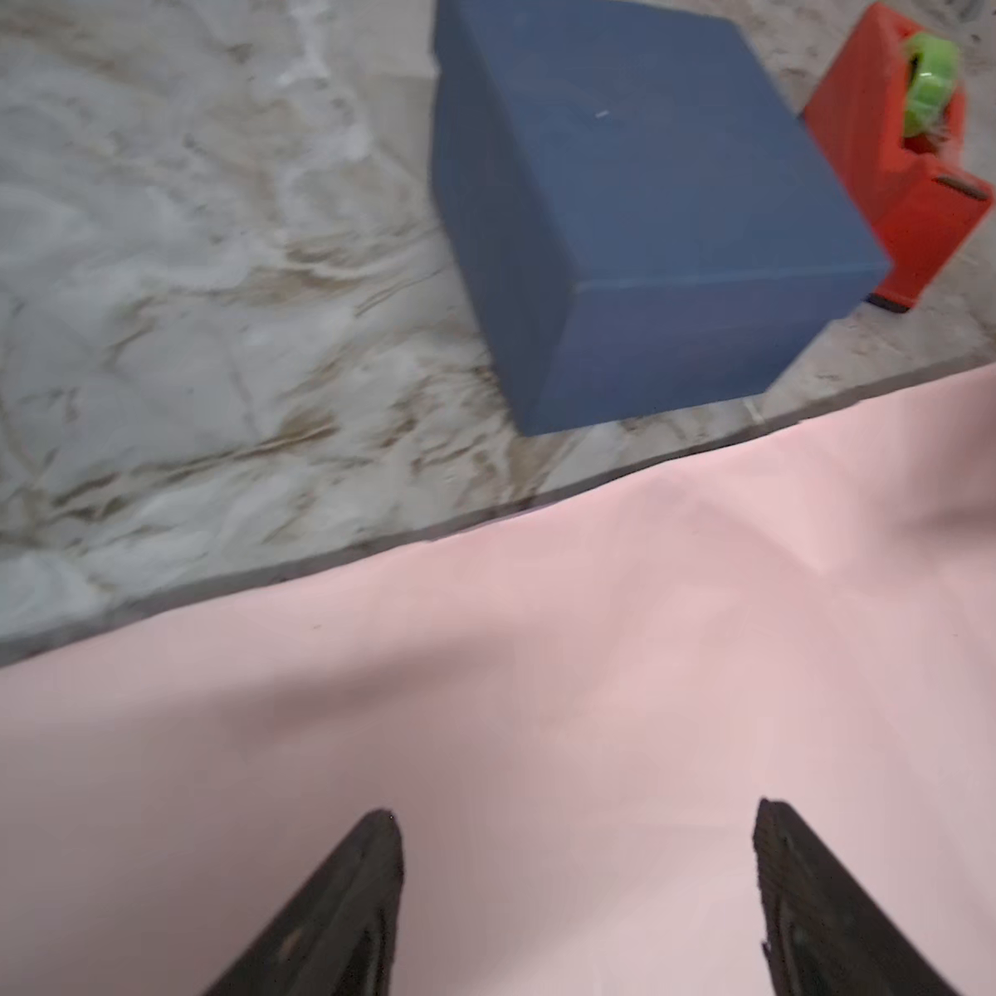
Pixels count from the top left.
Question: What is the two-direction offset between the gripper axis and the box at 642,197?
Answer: 0.8 in right, 3.8 in up

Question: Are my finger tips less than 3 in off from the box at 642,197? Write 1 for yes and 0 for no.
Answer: 0

